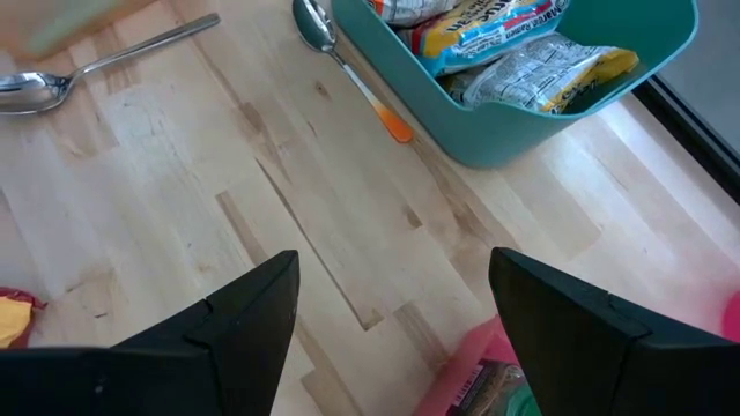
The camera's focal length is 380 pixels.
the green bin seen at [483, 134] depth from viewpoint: 0.268 m
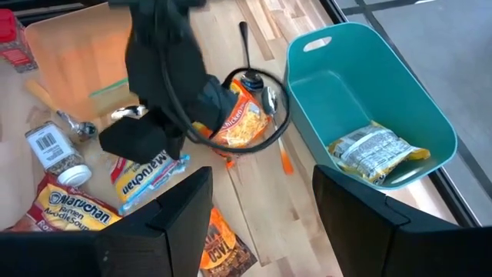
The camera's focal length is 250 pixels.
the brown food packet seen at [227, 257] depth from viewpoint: 0.380 m
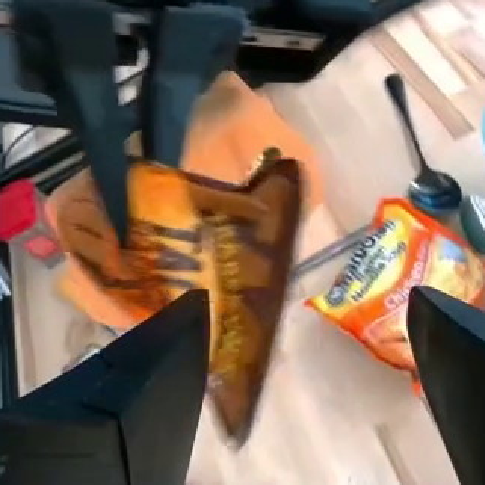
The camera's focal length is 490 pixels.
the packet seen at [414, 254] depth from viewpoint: 0.403 m
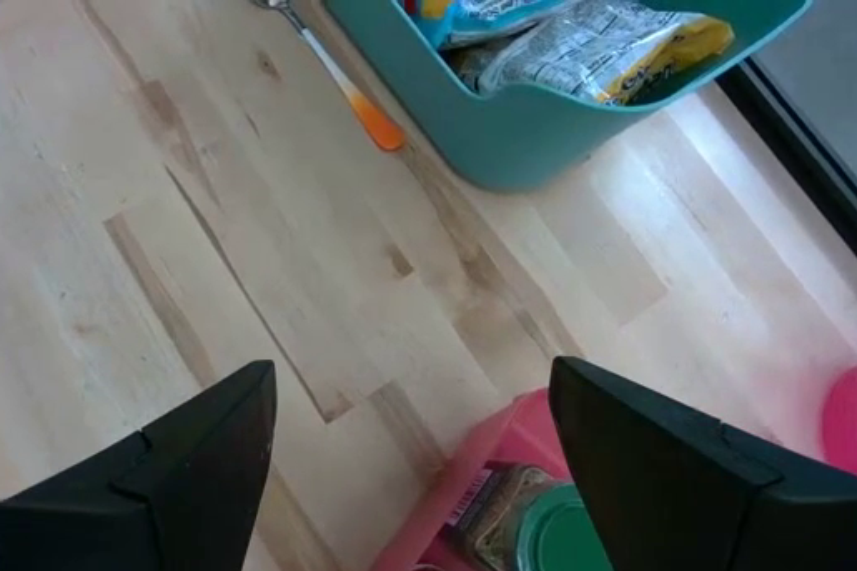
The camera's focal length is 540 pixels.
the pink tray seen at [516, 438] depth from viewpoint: 0.236 m
